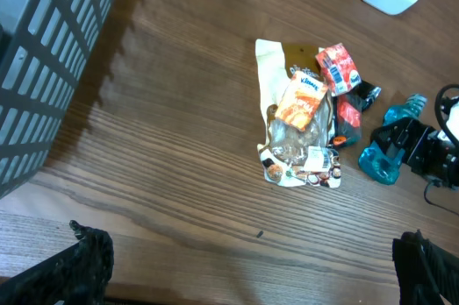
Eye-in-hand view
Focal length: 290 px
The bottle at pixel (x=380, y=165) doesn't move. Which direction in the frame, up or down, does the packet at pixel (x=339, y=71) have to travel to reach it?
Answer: down
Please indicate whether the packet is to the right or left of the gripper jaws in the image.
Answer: right
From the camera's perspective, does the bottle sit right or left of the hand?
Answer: right
